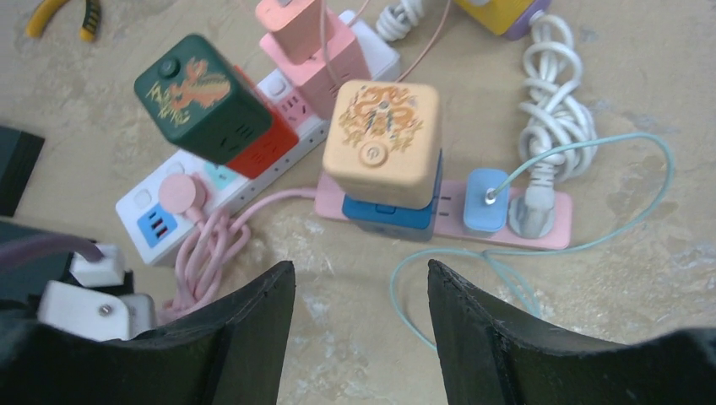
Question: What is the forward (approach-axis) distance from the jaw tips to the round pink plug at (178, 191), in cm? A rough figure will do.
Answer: around 15 cm

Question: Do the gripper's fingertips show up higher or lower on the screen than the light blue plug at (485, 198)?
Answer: lower

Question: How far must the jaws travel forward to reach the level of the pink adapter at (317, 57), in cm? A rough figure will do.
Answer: around 18 cm

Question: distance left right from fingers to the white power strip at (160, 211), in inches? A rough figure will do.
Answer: left: 7 in

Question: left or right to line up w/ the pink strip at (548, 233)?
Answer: right

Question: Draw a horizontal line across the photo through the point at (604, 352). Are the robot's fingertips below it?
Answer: no

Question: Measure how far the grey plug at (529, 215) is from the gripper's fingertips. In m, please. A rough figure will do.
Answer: around 0.16 m

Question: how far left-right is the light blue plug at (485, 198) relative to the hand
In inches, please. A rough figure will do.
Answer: right: 3 in

